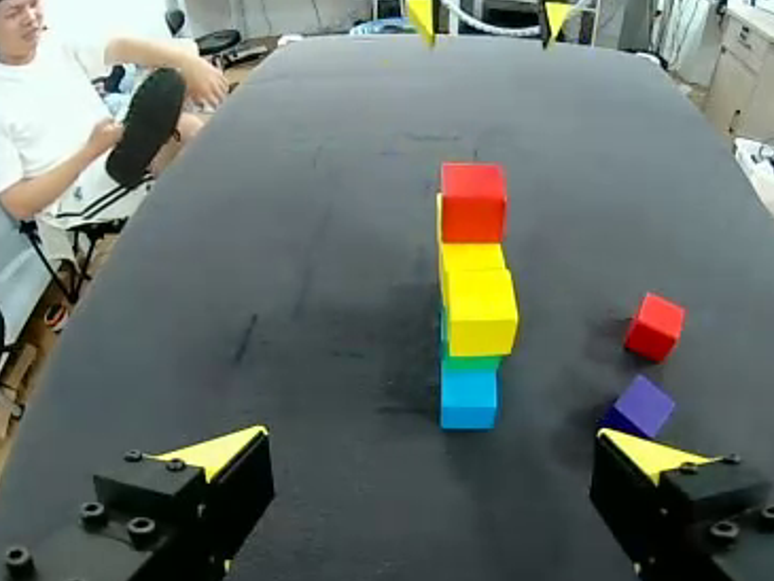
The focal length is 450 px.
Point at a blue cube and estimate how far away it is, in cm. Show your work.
Position in the image: (467, 389)
Edge pixels: (442, 397), (497, 397)
Size in the image = 497 − 442 = 55 px
Real size ≈ 3.0 cm
Depth = focal length × real size ÷ size in the image = 450 × 3.0 ÷ 55 = 24.5 cm
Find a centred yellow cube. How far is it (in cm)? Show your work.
Position in the image: (482, 304)
Edge pixels: (482, 270), (482, 355)
Size in the image = 355 − 270 = 85 px
Real size ≈ 4.0 cm
Depth = focal length × real size ÷ size in the image = 450 × 4.0 ÷ 85 = 21.2 cm
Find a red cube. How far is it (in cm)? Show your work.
Position in the image: (473, 187)
Edge pixels: (473, 164), (473, 242)
Size in the image = 242 − 164 = 78 px
Real size ≈ 4.0 cm
Depth = focal length × real size ÷ size in the image = 450 × 4.0 ÷ 78 = 23.1 cm
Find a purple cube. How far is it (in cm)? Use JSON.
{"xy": [643, 410], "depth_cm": 22.4}
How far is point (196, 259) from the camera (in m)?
0.342
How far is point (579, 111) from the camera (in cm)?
51.6
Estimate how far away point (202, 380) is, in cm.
26.7
